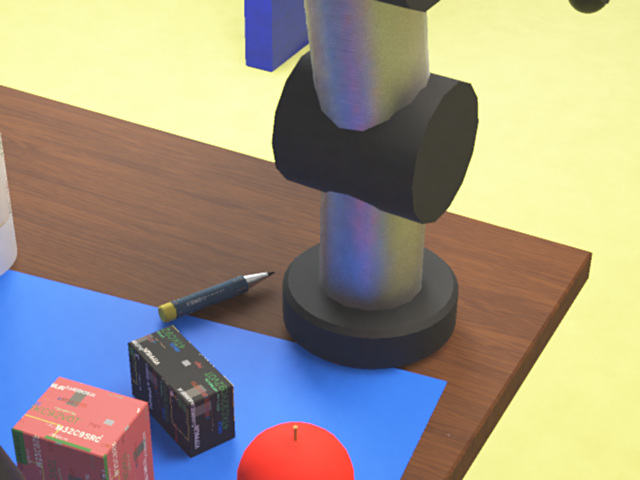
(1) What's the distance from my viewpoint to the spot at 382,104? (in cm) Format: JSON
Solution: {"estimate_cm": 81.7}
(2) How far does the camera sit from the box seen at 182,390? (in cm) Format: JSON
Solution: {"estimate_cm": 82.5}
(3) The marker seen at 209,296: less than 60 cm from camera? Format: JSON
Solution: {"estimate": false}
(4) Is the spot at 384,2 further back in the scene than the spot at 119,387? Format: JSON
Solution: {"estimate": false}
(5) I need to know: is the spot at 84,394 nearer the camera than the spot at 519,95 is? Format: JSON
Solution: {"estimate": true}
